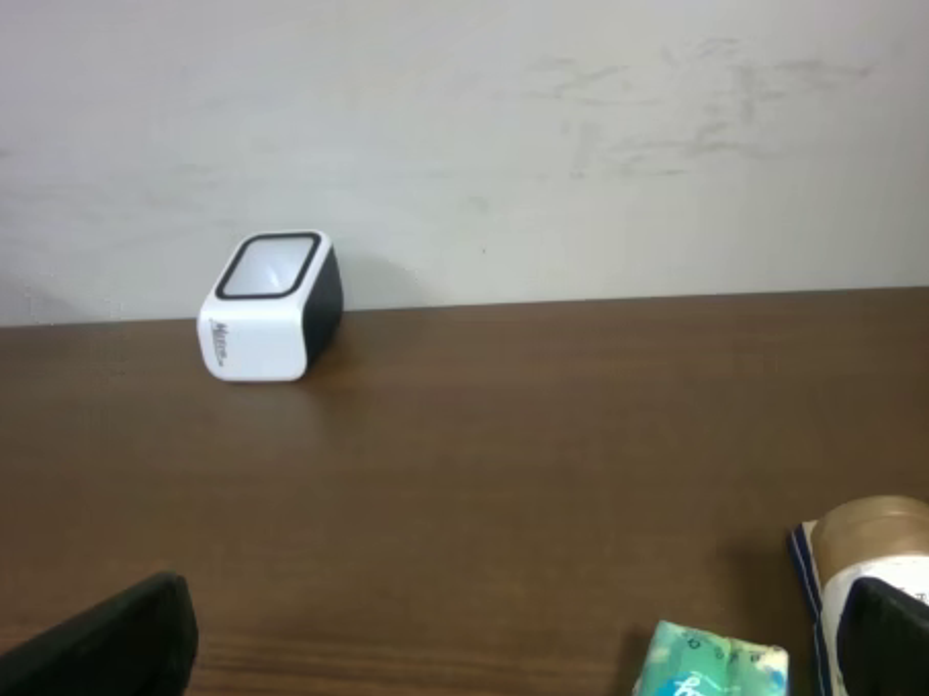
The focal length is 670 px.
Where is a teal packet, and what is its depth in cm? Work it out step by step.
Pixel: (713, 682)
Endpoints: (639, 679), (786, 679)
Apparent size = 786 − 639 = 147 px
True size ≈ 5.2 cm
Distance = focal length × true size / apparent size = 670 × 5.2 / 147 = 23.7 cm
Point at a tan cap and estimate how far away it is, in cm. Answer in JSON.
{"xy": [872, 529], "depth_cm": 25.0}
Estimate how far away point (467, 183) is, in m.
0.59
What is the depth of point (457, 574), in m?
0.34
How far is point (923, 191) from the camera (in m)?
0.55
